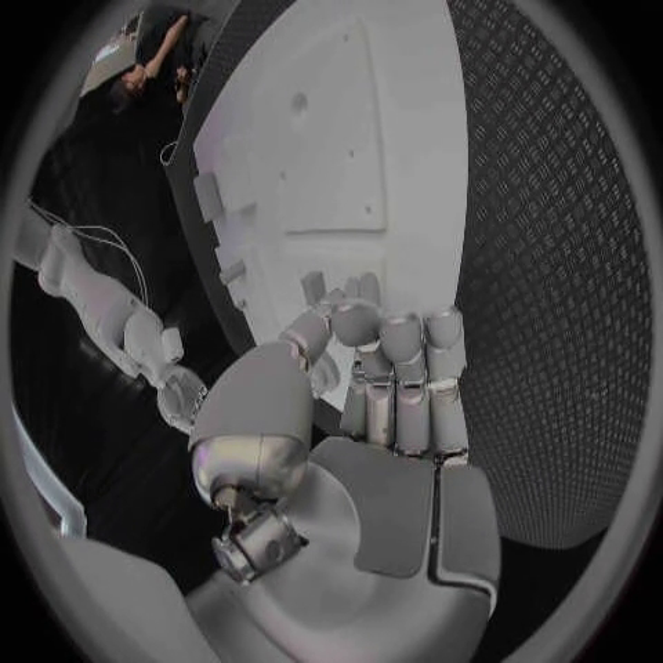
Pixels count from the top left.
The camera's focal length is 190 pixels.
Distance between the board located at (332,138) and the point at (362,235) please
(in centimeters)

5.8 centimetres

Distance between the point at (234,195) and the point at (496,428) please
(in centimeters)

32.7 centimetres

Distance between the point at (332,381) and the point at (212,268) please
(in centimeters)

39.0 centimetres

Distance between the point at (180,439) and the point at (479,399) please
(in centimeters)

134.9 centimetres

